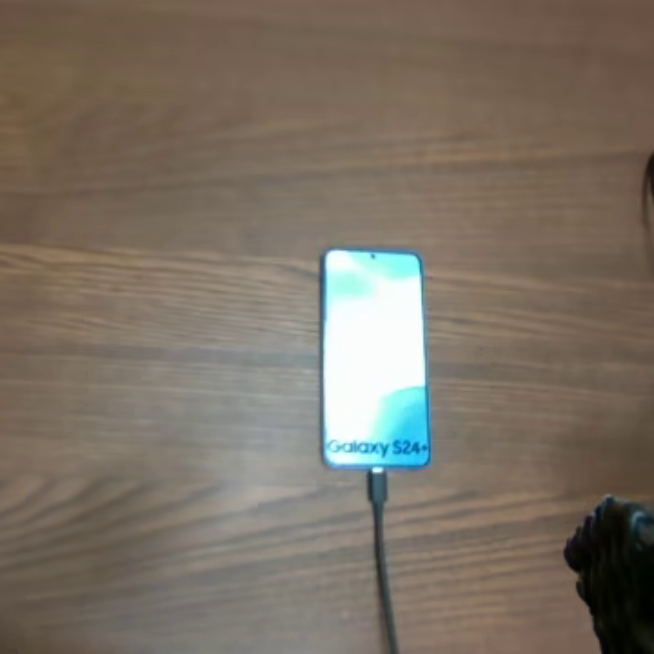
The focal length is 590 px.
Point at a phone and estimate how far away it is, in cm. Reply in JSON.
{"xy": [376, 411], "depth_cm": 41.4}
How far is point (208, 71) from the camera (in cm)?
47.2
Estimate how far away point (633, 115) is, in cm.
50.8
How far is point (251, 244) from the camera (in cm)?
44.1
